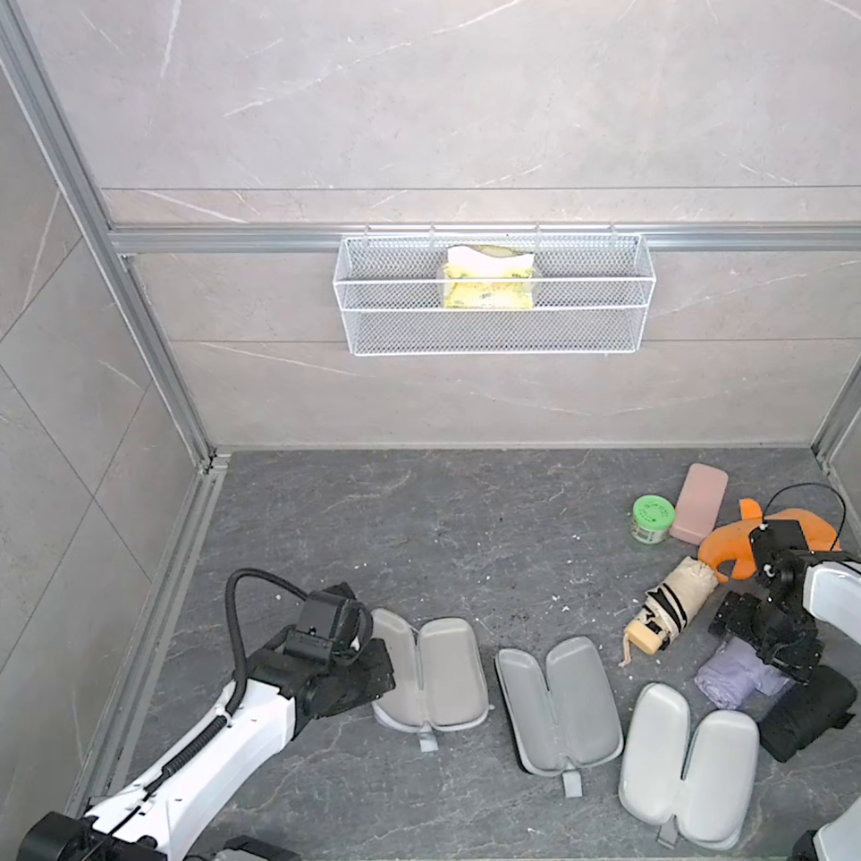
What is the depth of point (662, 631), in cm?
95.2
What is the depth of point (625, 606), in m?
1.016
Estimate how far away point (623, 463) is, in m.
1.219
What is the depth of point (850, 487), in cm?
122.3
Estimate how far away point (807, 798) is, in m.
0.839
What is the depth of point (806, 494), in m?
1.170
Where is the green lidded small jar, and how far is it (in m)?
(653, 515), 1.072 m
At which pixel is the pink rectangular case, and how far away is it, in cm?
(702, 493), 113.1 cm
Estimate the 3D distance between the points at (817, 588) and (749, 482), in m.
0.551
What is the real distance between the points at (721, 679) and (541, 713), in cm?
25.7
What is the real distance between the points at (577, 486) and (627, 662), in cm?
35.3
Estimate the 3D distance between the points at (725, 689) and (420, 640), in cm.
43.2
